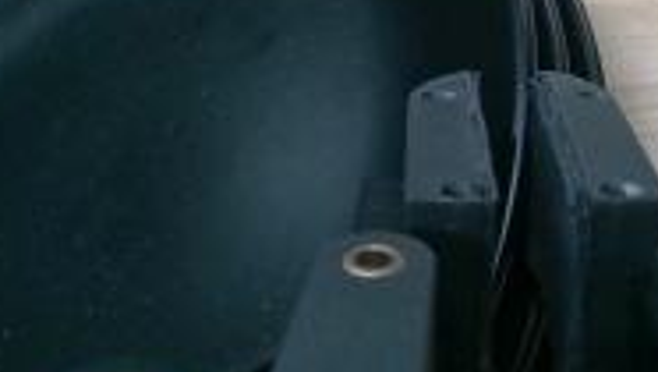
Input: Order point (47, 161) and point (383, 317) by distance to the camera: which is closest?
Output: point (383, 317)
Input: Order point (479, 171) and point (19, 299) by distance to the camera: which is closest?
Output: point (479, 171)
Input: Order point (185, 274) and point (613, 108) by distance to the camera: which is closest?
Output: point (613, 108)
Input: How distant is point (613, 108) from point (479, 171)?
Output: 2.0 cm
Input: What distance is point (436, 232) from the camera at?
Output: 7.8 cm
